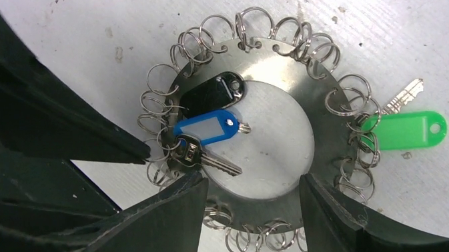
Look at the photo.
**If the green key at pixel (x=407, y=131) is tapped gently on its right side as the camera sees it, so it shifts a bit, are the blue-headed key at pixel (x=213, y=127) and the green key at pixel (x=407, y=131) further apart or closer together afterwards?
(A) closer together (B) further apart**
A

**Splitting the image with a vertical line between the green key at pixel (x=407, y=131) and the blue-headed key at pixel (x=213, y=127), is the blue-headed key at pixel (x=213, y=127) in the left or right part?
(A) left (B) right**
A

